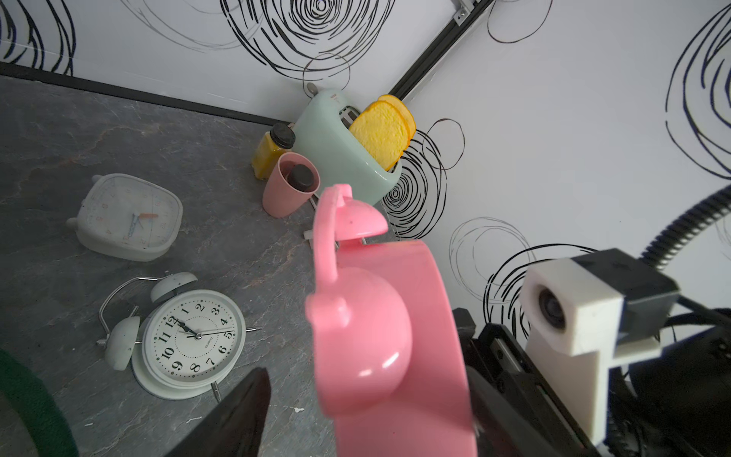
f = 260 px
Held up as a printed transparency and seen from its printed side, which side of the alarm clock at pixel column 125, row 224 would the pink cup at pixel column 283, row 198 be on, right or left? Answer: Right
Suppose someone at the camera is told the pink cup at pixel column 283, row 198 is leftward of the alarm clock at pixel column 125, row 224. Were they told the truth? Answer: No
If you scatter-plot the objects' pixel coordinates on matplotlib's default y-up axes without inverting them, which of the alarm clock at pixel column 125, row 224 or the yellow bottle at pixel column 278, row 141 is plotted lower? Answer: The yellow bottle
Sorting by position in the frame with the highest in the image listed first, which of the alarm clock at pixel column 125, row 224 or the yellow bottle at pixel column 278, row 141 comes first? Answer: The yellow bottle
